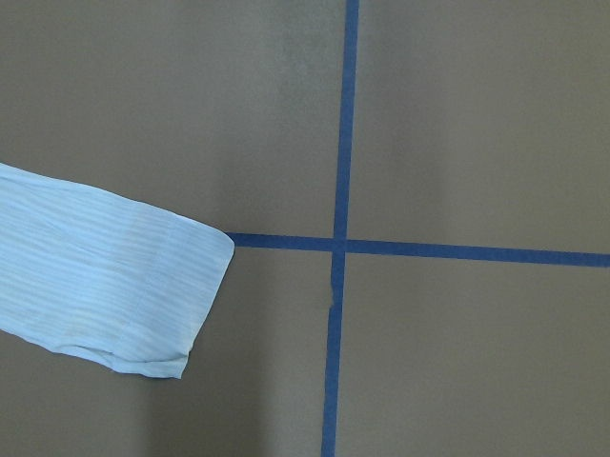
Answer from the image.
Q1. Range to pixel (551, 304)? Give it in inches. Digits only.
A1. 12.9

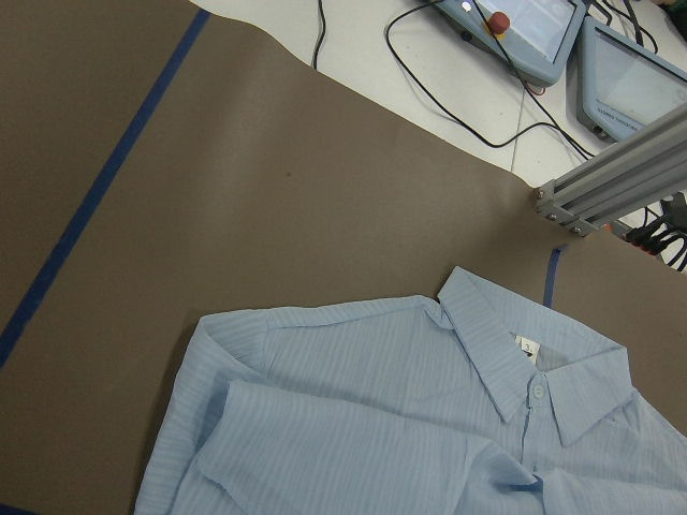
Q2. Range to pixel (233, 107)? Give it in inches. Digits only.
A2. 16.4

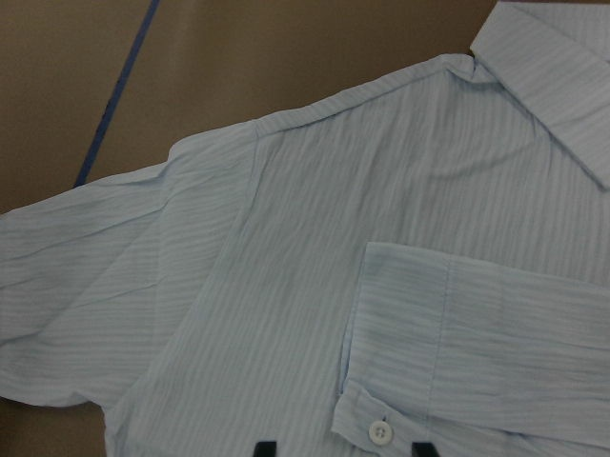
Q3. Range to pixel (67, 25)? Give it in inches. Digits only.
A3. 16.5

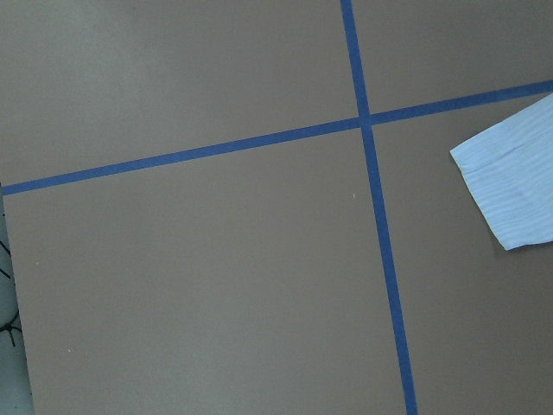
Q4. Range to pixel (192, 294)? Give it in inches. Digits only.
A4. 15.8

